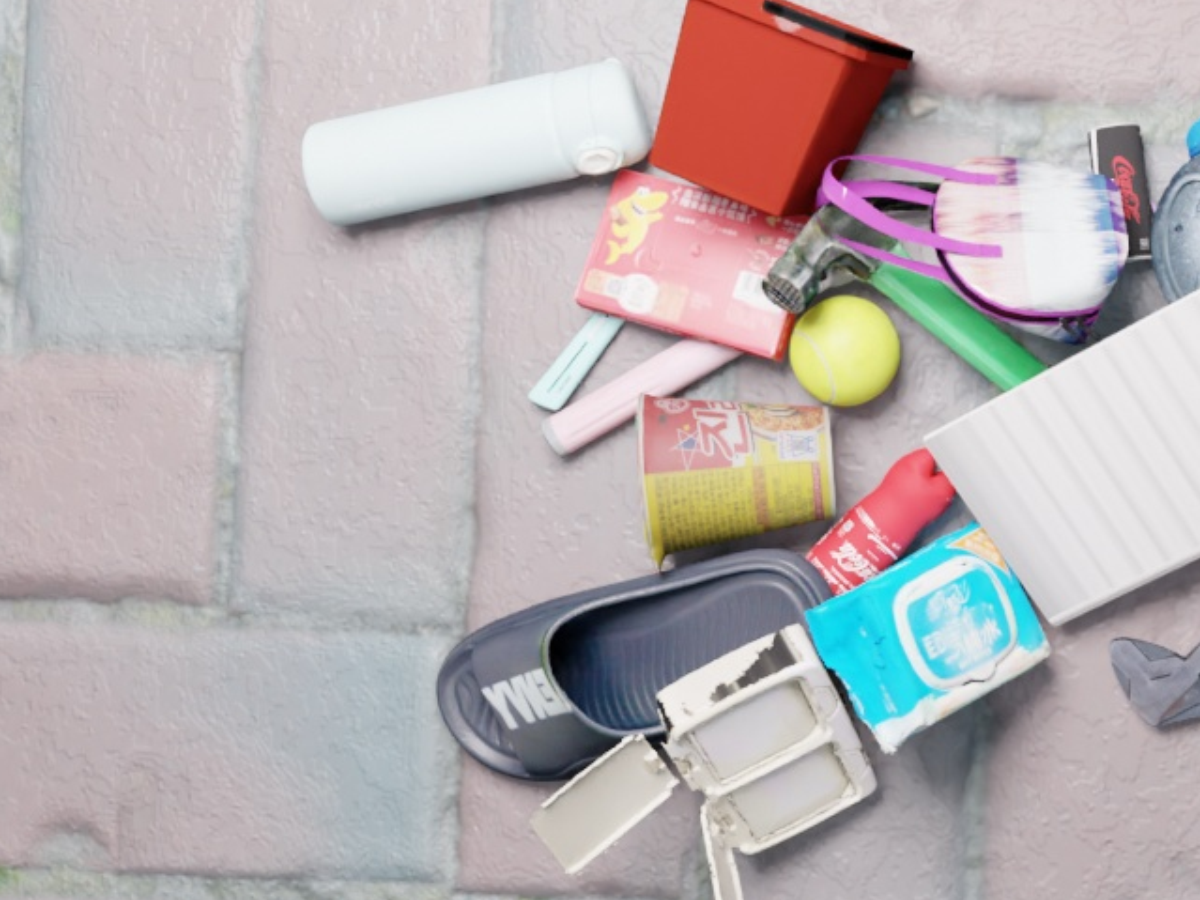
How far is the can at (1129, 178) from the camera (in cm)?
102.0
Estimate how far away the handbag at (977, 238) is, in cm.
97.3
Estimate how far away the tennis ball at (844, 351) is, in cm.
102.3
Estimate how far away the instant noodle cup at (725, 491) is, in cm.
102.2
